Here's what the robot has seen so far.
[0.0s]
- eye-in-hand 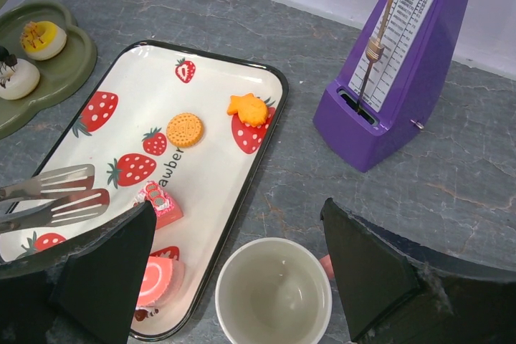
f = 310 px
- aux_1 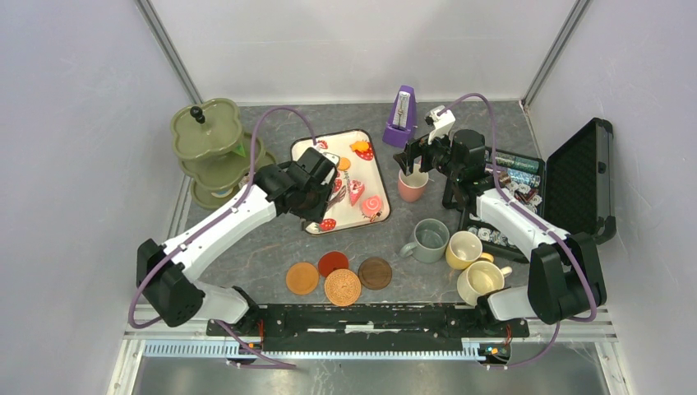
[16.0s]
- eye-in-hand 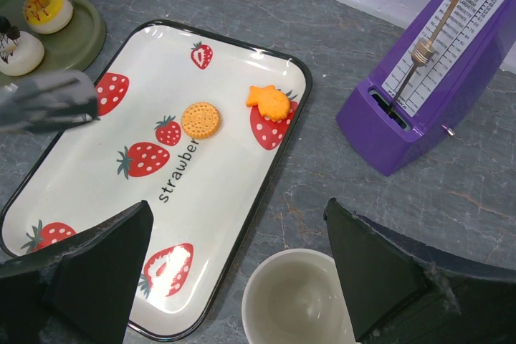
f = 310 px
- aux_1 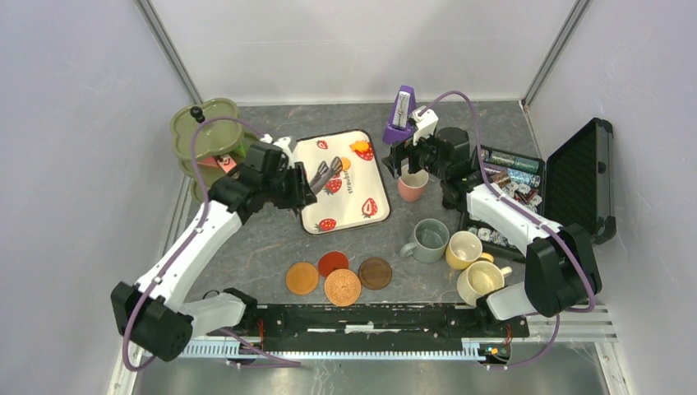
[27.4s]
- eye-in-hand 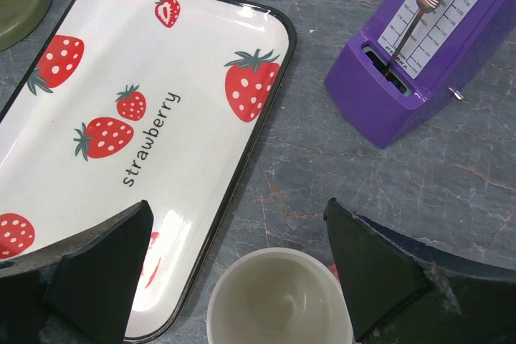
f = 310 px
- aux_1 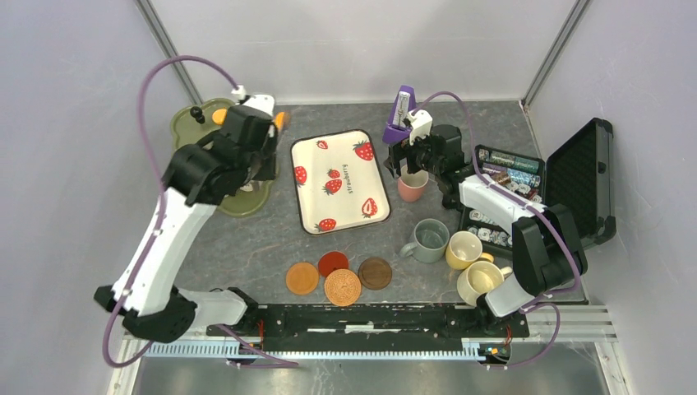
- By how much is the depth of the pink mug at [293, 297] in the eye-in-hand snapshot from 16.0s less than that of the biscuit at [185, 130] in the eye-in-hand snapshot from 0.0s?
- 94 millimetres
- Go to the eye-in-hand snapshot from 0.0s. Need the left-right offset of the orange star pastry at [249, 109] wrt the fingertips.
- right by 11 millimetres
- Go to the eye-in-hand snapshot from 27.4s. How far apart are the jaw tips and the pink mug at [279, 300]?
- 155 millimetres
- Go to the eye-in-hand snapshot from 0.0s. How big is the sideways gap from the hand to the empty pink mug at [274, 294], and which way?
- right by 31 millimetres
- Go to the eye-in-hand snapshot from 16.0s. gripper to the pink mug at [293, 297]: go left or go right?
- right
